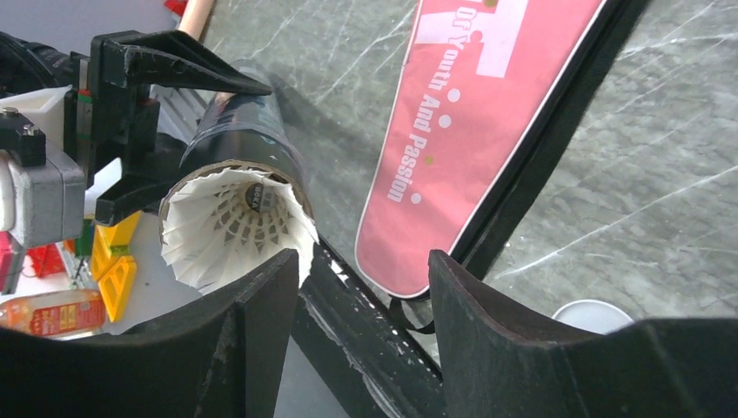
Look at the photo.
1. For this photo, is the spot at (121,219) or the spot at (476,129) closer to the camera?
The spot at (121,219) sits closer.
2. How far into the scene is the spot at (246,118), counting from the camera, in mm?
232 mm or so.
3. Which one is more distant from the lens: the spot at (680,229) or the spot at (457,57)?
The spot at (457,57), it's more distant.
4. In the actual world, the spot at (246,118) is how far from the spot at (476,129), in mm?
Straight line: 198 mm.
